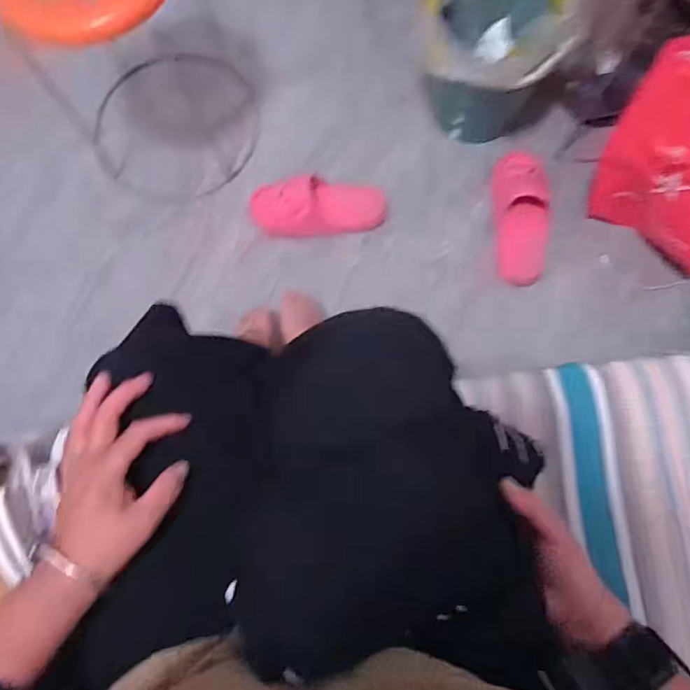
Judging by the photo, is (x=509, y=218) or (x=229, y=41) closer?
(x=509, y=218)

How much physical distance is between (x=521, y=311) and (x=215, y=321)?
1.945ft

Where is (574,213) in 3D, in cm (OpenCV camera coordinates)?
(49.4, -28.4, 114.9)

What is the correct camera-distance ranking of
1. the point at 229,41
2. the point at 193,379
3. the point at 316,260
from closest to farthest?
the point at 193,379
the point at 316,260
the point at 229,41

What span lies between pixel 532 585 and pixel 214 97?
1.076m

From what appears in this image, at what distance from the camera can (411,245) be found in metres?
1.076

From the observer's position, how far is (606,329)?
1017mm

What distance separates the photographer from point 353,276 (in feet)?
3.472

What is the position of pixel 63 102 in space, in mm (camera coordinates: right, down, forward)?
(-574, -494, 1088)

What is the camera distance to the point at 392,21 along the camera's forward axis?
1322mm

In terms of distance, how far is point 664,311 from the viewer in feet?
3.345

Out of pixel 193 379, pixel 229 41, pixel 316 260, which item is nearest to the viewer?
pixel 193 379

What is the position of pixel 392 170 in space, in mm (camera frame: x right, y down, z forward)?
(100, -363, 1110)

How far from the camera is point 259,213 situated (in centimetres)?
105.5

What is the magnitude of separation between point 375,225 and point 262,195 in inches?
9.14

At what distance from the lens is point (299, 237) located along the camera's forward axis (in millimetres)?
1045

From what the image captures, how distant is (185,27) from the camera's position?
103.4 cm

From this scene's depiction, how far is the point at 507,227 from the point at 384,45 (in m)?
0.626

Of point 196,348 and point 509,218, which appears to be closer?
point 196,348

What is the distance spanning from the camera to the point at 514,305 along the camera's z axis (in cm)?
103.5

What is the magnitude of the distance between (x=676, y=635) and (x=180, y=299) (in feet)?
3.005

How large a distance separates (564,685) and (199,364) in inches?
14.58

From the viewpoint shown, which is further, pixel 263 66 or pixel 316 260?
pixel 263 66
